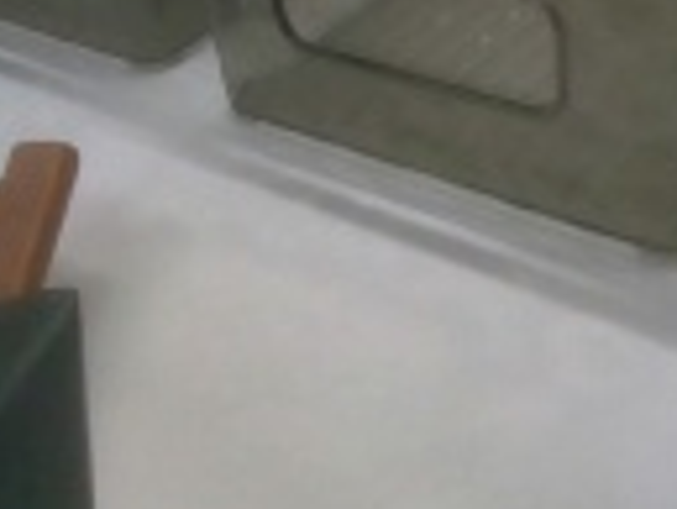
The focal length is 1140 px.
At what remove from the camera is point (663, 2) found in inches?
8.90

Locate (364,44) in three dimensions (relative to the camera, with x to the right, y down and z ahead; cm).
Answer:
(0.8, -6.6, 35.9)

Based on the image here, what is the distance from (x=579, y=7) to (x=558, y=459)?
9.3cm

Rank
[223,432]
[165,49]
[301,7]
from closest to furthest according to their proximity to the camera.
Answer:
[223,432]
[301,7]
[165,49]

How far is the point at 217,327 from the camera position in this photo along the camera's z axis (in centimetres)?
26.9

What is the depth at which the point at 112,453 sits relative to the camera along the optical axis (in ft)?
0.80

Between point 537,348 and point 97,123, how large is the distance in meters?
0.17

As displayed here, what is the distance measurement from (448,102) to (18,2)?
184 millimetres

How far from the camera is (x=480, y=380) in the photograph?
0.806 feet

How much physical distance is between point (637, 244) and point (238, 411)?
100mm

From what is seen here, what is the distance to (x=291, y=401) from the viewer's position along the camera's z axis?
0.25 meters

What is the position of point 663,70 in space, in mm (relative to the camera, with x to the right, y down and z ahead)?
(67, -38, 236)

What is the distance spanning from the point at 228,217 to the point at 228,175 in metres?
0.02

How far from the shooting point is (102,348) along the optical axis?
0.27 m

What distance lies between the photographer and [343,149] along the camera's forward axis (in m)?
0.32

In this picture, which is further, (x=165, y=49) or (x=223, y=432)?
(x=165, y=49)

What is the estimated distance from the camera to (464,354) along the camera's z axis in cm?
25.3

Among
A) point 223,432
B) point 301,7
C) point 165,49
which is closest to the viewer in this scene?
point 223,432

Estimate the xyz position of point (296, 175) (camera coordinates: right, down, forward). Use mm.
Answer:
(-11, -21, 313)

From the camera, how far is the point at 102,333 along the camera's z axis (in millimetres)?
274

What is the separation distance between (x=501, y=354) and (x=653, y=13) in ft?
0.26

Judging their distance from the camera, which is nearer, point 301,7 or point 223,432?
point 223,432
